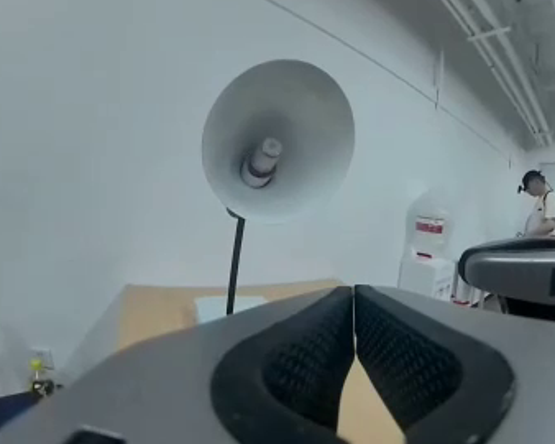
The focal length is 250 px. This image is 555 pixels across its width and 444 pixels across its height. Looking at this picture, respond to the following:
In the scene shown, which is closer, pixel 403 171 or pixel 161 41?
pixel 161 41

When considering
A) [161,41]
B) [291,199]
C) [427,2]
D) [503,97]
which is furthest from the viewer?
[503,97]

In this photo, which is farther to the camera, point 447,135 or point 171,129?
point 447,135

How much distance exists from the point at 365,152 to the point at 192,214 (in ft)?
3.348

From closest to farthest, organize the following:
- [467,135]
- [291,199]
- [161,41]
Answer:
1. [291,199]
2. [161,41]
3. [467,135]

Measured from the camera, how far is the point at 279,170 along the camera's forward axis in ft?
1.047

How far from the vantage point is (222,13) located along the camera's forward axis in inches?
35.77

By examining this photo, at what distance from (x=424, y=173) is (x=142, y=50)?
1.971m

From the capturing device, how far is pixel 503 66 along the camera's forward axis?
147.9cm

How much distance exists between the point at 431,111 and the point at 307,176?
6.644ft

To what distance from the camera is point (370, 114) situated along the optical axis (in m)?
1.368

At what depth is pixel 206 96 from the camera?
0.982 m

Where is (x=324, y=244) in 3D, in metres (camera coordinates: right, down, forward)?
(0.252, 0.127, 1.376)

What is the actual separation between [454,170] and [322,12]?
1.858 m

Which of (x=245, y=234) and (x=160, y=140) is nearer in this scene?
(x=160, y=140)

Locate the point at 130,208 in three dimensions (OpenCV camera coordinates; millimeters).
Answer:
(-573, -32, 958)

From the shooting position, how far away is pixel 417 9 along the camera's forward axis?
4.636 feet

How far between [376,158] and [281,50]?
2.888ft

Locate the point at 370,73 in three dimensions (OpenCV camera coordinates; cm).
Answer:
(56.9, -95.2, 131.7)

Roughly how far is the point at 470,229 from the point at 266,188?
2.843 m

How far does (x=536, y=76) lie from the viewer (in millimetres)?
1853

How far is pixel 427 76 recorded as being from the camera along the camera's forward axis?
5.186ft

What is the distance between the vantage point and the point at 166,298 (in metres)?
0.963
